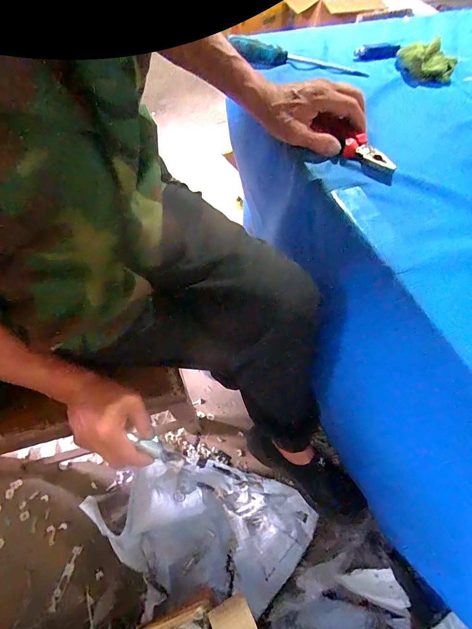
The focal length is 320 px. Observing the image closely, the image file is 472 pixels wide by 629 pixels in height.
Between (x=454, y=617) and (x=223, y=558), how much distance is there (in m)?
0.434

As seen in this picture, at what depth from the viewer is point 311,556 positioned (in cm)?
72.1

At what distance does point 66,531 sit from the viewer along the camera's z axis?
72.8 cm

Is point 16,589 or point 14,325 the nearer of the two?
point 14,325

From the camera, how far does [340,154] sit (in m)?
0.422

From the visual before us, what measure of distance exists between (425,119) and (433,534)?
2.312ft

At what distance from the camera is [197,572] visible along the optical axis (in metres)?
0.684

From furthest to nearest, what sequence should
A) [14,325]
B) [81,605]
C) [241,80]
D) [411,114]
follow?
[81,605]
[411,114]
[241,80]
[14,325]

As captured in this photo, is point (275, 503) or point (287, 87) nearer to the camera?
point (287, 87)

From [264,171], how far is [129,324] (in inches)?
12.83

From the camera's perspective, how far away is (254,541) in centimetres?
72.8

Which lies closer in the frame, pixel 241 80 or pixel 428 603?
pixel 241 80

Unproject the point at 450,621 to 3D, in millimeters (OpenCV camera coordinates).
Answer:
(343, 491, 506)

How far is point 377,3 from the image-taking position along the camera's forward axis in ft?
5.753

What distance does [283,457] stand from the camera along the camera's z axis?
2.130 ft

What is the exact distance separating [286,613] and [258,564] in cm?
9.9

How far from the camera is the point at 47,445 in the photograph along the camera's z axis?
79.9 cm

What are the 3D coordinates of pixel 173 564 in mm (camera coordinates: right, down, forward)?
(-135, 537, 678)

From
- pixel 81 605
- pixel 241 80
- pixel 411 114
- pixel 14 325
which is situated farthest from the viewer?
pixel 81 605

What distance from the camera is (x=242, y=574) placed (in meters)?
0.695

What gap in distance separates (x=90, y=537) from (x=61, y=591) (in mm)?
100

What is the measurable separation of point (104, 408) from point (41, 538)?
0.554m

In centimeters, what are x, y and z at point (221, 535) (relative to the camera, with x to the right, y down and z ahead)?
(-3.3, 50.8, 72.7)
